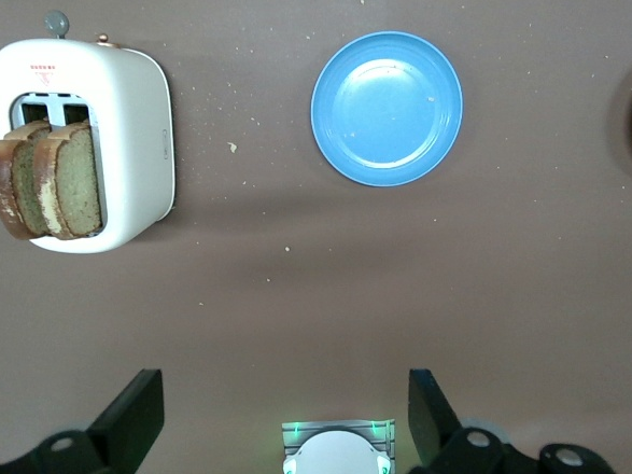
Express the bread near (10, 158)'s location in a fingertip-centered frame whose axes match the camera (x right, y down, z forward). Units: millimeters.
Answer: (-257, -116, 200)
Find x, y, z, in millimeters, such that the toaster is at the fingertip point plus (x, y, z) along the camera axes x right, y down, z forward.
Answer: (-232, -198, 240)
